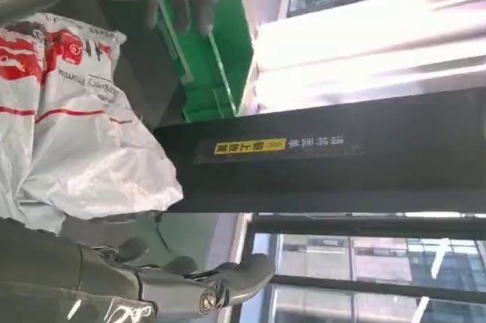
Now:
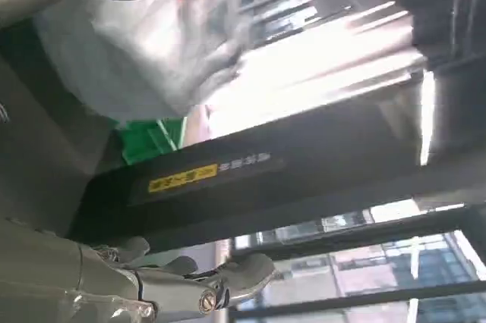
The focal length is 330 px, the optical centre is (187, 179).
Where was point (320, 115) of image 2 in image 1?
[405, 107]
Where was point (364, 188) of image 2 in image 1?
[441, 192]
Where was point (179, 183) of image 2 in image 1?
[246, 151]
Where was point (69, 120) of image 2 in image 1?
[142, 67]
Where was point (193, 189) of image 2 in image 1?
[258, 159]
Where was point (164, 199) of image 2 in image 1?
[226, 164]
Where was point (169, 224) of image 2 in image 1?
[231, 189]
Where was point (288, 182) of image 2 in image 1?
[360, 171]
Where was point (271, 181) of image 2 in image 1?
[342, 167]
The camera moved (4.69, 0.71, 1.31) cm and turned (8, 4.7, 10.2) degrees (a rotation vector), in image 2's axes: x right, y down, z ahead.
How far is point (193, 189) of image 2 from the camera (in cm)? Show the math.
Same point in image 1: (258, 159)
Lens distortion: small
With the camera's turn undone = (258, 159) rotated by (-8, -4.7, -10.2) degrees = (230, 195)
Disparity in x = 230 - 193 = 37 px
Pixels from centre = 230 - 187 = 43 px
Depth = (focal length · move right - pixels from centre · move ahead) / disparity = (330 · 4.69 - 43 · 1.31) / 37 = (1547.7 - 56.33) / 37 = 1491.37 / 37 = 40.3 cm
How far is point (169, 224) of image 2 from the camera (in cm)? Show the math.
Same point in image 1: (231, 189)
Lens distortion: small
With the camera's turn undone = (231, 189) rotated by (-8, -4.7, -10.2) degrees = (209, 229)
Disparity in x = 209 - 169 = 40 px
Pixels from centre = 209 - 187 = 22 px
Depth = (focal length · move right - pixels from centre · move ahead) / disparity = (330 · 4.69 - 22 · 1.31) / 40 = (1547.7 - 28.82) / 40 = 1518.88 / 40 = 38.0 cm
